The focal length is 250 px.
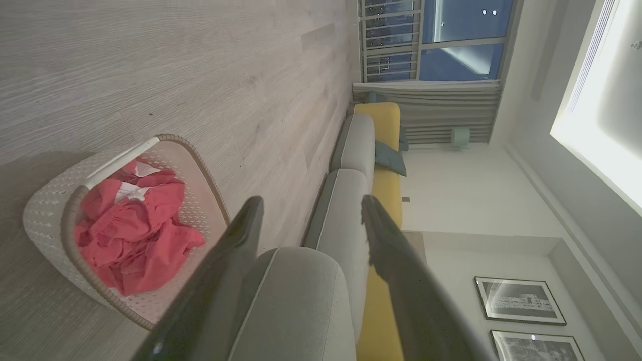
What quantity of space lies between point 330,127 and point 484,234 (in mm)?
2002

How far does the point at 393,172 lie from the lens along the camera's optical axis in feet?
9.864

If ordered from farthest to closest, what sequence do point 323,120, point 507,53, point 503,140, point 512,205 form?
1. point 503,140
2. point 507,53
3. point 512,205
4. point 323,120

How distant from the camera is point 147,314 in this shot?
423mm

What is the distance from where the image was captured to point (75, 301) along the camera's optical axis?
37.8cm

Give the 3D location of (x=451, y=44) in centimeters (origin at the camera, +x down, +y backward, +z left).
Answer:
(-195.7, -365.7, -202.7)

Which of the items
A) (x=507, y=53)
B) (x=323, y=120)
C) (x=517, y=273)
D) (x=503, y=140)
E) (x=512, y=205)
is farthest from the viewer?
(x=503, y=140)

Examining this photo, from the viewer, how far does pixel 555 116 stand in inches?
115.88

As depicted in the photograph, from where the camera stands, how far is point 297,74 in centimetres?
141.3

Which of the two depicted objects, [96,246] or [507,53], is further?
[507,53]

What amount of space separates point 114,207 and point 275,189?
0.785 meters

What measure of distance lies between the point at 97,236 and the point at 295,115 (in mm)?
1151

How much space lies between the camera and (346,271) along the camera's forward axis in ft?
4.157

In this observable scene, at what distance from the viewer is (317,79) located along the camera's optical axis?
6.044 feet

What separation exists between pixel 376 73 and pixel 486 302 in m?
3.478

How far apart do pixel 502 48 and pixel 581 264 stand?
3049mm

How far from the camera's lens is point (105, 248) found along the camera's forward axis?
0.337 metres

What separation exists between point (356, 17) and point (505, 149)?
10.340 ft

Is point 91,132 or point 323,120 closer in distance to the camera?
point 91,132

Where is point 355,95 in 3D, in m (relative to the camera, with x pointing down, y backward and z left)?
(-1.264, -3.954, -0.595)

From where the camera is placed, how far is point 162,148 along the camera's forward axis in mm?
409

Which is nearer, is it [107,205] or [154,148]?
[107,205]

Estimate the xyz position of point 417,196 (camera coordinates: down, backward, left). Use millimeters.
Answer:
(299, -3174, -1278)
